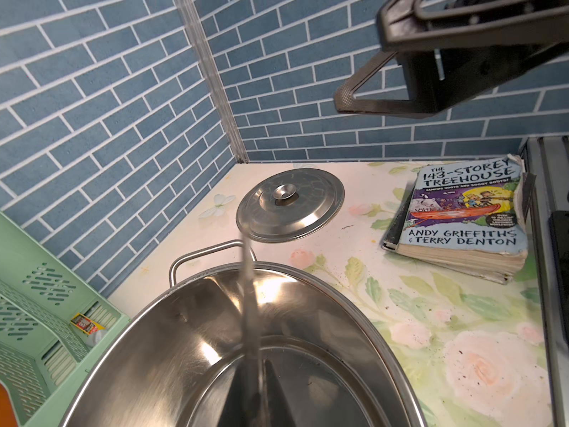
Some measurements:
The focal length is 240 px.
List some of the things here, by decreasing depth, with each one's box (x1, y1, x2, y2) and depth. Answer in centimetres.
metal pot lid: [236, 168, 345, 243], 53.6 cm
orange object: [410, 204, 501, 220], 34.3 cm

